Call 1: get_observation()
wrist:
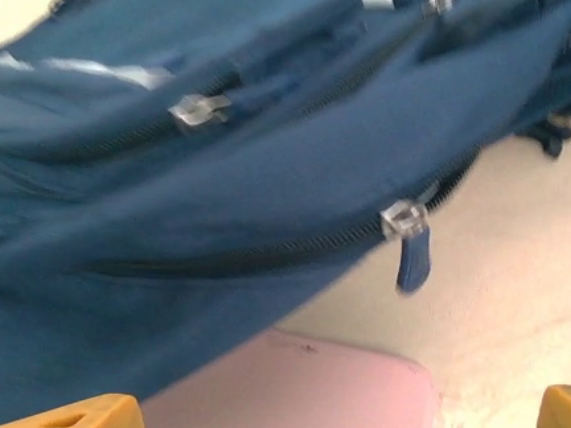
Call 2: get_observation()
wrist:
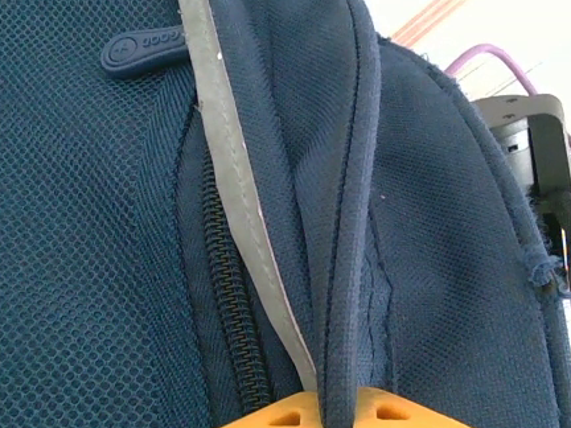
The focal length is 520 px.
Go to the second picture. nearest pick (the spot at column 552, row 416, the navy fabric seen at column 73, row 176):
The spot at column 552, row 416
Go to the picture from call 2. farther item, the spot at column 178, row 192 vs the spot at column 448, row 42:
The spot at column 448, row 42
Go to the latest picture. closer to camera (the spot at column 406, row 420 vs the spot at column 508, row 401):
The spot at column 406, row 420
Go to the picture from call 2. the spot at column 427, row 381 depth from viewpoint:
0.108 m
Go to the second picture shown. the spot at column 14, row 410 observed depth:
0.117 m
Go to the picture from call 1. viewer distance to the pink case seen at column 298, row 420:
0.247 m
